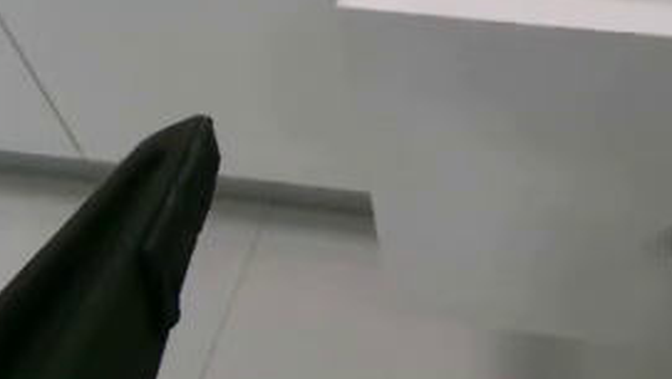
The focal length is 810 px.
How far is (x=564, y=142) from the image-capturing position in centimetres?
31.0

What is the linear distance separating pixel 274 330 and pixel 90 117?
0.258 m

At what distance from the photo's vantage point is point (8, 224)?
95.8cm

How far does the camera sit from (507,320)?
0.418 meters

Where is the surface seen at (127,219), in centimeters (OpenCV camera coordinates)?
(-2.6, 0.4, 10.9)

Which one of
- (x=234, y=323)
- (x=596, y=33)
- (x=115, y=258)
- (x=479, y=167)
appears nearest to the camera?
(x=115, y=258)

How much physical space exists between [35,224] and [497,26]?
0.781 meters

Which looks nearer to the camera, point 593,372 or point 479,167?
point 479,167

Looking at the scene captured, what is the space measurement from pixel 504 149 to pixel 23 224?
75.1cm

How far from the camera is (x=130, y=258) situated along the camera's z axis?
101 millimetres

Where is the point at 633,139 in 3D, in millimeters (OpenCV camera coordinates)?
(114, -19, 300)

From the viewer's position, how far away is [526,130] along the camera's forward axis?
12.16 inches

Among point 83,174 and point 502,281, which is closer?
point 502,281

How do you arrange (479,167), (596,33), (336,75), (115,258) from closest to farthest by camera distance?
(115,258) < (596,33) < (479,167) < (336,75)

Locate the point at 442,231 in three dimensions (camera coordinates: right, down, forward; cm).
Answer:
(4.9, 1.9, 37.2)

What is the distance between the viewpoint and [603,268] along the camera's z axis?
0.365 metres

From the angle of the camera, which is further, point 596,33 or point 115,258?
point 596,33

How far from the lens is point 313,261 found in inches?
33.24

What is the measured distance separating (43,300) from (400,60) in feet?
0.704

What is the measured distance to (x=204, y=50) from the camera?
26.87 inches

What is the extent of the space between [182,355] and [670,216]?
0.579m

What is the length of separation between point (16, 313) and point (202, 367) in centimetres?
72.4

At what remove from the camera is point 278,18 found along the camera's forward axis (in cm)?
63.3
